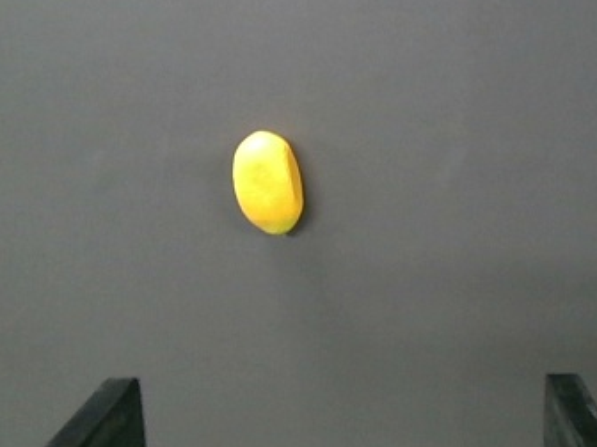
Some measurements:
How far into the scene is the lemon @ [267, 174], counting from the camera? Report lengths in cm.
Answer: Looks like 54.4 cm.
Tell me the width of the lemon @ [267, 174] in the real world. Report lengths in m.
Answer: That'd be about 0.051 m.
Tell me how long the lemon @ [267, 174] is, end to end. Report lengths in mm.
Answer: Somewhere around 87 mm.
